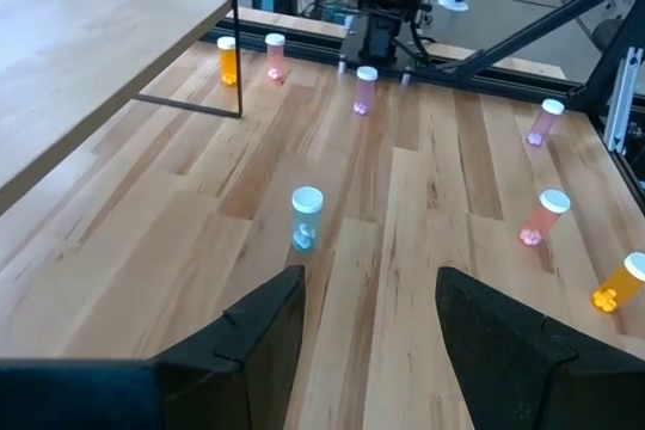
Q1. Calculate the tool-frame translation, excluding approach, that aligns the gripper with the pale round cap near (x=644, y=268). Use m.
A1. The in-plane displacement from the gripper axis to the pale round cap near (x=644, y=268) amounts to 0.24 metres to the right and 0.09 metres down.

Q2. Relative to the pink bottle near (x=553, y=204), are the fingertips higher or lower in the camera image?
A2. In the camera image, the fingertips appear lower than the pink bottle near (x=553, y=204).

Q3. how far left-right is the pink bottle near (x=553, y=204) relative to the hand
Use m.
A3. For the pink bottle near (x=553, y=204): 0.19 metres to the right.

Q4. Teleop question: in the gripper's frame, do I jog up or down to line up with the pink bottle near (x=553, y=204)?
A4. For pointing at the pink bottle near (x=553, y=204), the required vertical shift in the end effector's frame is down.

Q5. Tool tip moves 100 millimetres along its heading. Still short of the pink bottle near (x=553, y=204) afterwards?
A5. yes

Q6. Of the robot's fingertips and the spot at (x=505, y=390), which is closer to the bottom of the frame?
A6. The spot at (x=505, y=390) is nearer the bottom of the frame than the robot's fingertips.

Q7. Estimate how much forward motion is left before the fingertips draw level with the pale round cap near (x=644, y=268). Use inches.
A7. It's 8 inches.

